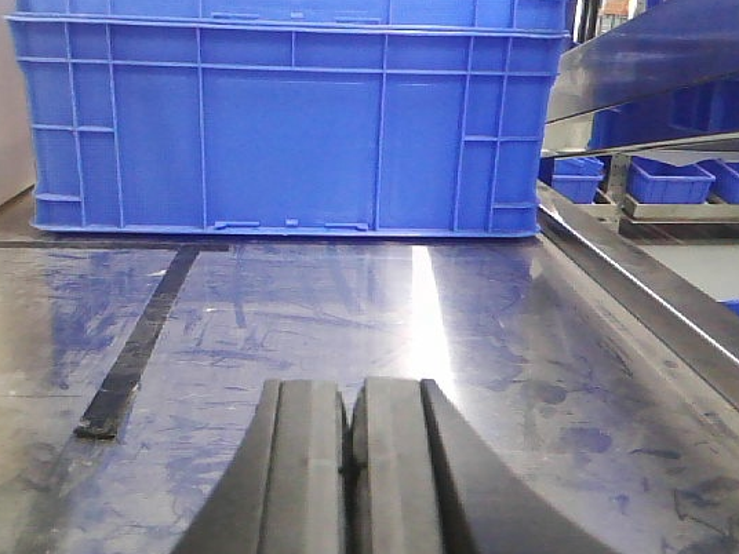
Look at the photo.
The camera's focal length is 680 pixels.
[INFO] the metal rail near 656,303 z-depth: 41.6 cm
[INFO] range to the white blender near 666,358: Not found
